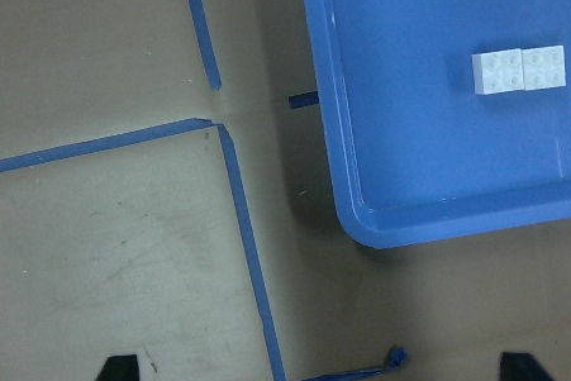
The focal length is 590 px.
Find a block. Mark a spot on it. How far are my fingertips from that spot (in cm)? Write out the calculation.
Where the fingertips would meet: at (322, 359), depth: about 16.0 cm
Block: at (496, 70), depth: about 45.9 cm
Ahead = object depth - fingertip depth = 45.9 - 16.0 = 29.9 cm
Right of the fingertips: about 16.0 cm
Down from the fingertips: about -11.9 cm
Total distance = sqrt(ahead^2 + right^2 + down^2) = sqrt(29.9^2 + 16.0^2 + (-11.9)^2) = 35.9 cm
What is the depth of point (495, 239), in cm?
49.6
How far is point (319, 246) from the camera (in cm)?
49.1
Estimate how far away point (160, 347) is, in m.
0.496
